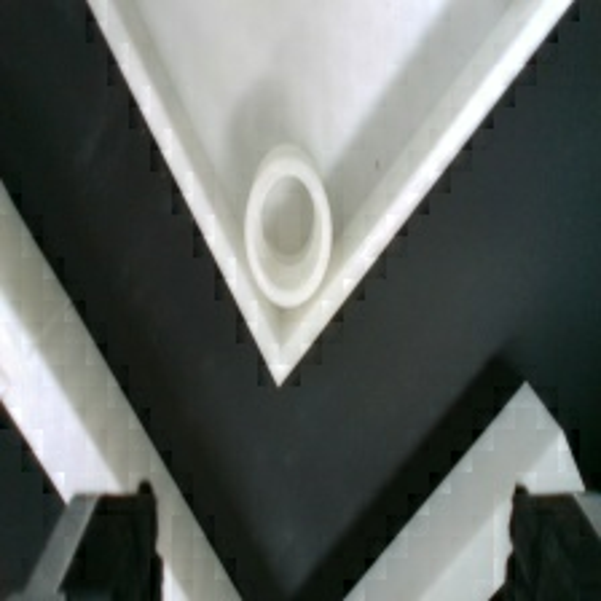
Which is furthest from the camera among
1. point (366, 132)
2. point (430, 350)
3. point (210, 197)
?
point (430, 350)

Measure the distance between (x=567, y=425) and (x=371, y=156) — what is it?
125mm

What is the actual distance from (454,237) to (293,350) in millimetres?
80

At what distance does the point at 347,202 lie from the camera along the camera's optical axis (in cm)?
18.2

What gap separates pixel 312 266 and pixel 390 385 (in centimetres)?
6.1

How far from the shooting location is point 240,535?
0.210 m

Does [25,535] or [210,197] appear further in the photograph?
[25,535]

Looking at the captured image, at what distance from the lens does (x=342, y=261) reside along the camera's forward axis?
0.164 m

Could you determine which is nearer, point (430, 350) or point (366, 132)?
point (366, 132)

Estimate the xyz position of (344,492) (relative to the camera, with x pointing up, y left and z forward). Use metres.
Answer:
(-0.054, -0.020, 0.209)

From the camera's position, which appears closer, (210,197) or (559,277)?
(210,197)

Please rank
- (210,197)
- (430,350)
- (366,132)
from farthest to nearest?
1. (430,350)
2. (366,132)
3. (210,197)

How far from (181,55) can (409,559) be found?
159mm

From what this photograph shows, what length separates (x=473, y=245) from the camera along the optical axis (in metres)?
0.190

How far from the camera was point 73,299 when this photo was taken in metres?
0.188

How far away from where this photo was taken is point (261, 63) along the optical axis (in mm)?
172

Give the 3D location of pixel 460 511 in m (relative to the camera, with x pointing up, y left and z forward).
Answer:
(-0.054, -0.070, 0.191)

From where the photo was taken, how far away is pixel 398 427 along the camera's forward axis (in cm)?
20.4

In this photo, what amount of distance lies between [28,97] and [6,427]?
8.8cm

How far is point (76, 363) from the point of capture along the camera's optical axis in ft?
0.576

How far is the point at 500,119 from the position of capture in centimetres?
18.1

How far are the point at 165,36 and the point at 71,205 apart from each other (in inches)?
2.29

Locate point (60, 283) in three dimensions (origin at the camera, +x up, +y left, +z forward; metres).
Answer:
(0.003, 0.107, 0.186)
